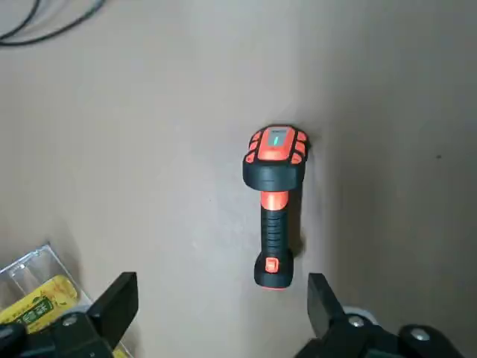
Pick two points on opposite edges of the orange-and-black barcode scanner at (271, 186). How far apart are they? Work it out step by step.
True size ≈ 20.0 cm
Opposite edges: (259, 284), (279, 125)
Apparent size = sqrt((279 - 259)^2 + (284 - 125)^2) = 160 px
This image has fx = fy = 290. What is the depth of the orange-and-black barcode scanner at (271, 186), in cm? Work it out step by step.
Depth = focal length * true size / apparent size = 290 * 20.0 / 160 = 36.2 cm
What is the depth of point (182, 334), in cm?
48.1
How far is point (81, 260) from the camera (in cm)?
49.7
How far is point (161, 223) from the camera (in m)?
0.448
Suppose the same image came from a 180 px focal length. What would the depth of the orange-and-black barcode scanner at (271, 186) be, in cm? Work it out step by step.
Depth = focal length * true size / apparent size = 180 * 20.0 / 160 = 22.5 cm
